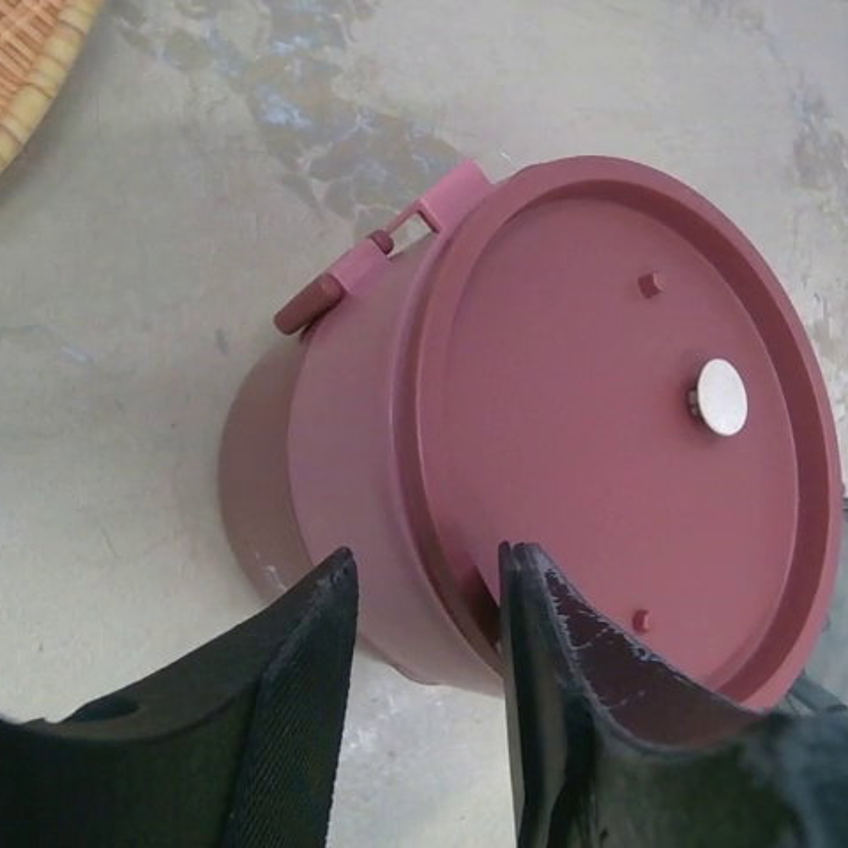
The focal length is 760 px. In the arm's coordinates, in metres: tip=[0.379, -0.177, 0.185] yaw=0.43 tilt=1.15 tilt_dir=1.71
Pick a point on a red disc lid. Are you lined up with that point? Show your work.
Red disc lid: pixel (615, 416)
Where the gripper would land if it went straight down: (440, 553)
Error right in the picture: about 0.053 m
Error up in the picture: about 0.035 m
Picture right, in the arm's axes = (cos(yaw), sin(yaw)) = (cos(0.43), sin(0.43)) = (0.909, 0.417)
Picture up, in the arm's axes = (-sin(yaw), cos(yaw)) = (-0.417, 0.909)
Move = error right * picture right + error up * picture up = 0.053 * (0.909, 0.417) + 0.035 * (-0.417, 0.909) = (0.034, 0.054) m
Target = tip + move = (0.379, -0.177) + (0.034, 0.054) = (0.413, -0.123) m
Length of the move = sqrt(0.034^2 + 0.054^2) = 0.064 m
Lined up (within 0.02 m)? 0.064 >= 0.02, so no
